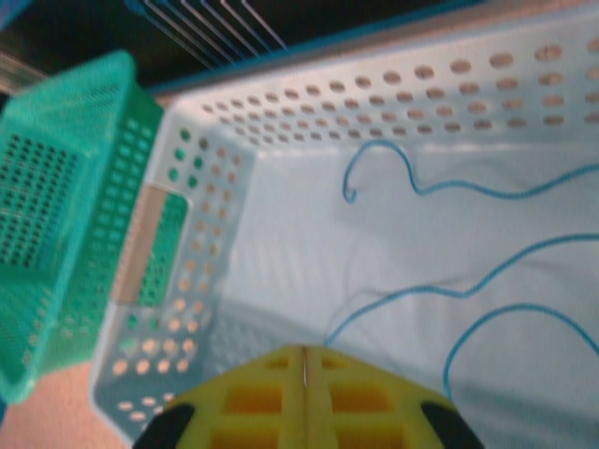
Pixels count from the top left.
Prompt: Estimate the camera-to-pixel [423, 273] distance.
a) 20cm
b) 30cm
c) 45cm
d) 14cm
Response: a)

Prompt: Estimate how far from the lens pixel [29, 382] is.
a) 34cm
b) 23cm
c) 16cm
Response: b)

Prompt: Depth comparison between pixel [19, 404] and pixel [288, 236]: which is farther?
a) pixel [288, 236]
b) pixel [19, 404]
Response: b)

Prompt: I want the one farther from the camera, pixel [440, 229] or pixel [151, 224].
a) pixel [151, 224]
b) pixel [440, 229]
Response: a)

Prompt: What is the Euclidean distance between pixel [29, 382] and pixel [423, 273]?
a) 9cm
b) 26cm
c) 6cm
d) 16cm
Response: b)

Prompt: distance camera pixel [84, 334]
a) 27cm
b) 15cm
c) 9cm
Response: a)

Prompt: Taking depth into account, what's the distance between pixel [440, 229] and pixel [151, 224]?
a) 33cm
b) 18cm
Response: b)

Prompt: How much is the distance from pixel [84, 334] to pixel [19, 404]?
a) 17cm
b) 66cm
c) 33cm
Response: c)

